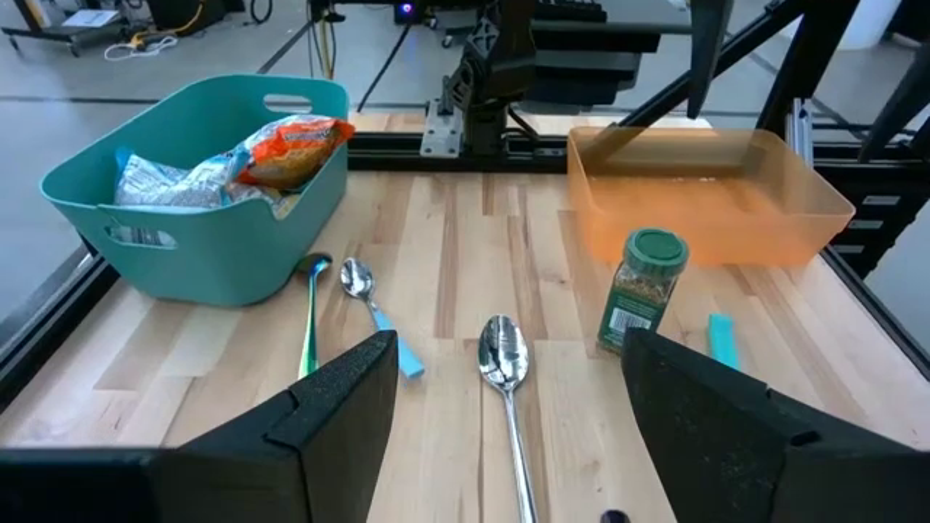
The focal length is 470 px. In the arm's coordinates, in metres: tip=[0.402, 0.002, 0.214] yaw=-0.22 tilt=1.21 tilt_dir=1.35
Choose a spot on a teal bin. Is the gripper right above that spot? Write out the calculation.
Teal bin: at (204, 240)
Spot straight below the gripper: below the picture
Error right in the picture ≈ -0.216 m
Error up in the picture ≈ 0.217 m
Picture right, in the arm's axes = (cos(yaw), sin(yaw)) = (cos(-0.22), sin(-0.22)) = (0.976, -0.218)
Picture up, in the arm's axes = (-sin(yaw), cos(yaw)) = (0.218, 0.976)
Move = error right × picture right + error up × picture up = -0.216 × (0.976, -0.218) + 0.217 × (0.218, 0.976) = (-0.164, 0.259) m
Target = tip + move = (0.402, 0.002) + (-0.164, 0.259) = (0.238, 0.261) m
Distance to move = √((-0.164)² + 0.259²) = 0.307 m
Lined up (within 0.02 m)? 0.307 ≥ 0.02, so no
